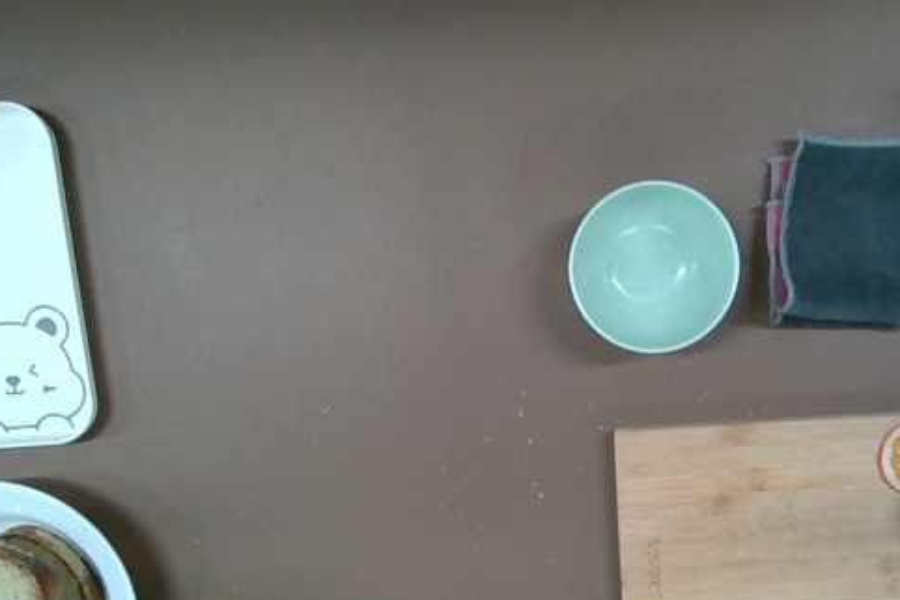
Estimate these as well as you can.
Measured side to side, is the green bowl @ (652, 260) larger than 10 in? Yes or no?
No
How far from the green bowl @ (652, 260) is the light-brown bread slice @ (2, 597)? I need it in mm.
About 558 mm
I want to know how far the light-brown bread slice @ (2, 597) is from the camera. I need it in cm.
About 54.7 cm
